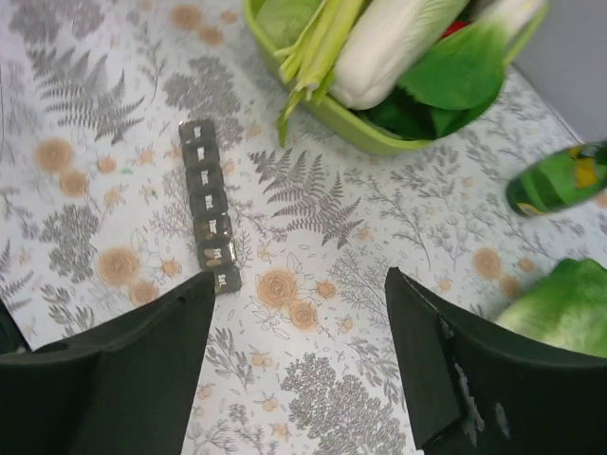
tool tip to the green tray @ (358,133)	11.5 in
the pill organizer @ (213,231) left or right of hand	left
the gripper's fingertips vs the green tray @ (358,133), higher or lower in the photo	lower
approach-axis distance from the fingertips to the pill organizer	6.9 in
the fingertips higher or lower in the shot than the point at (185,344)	higher
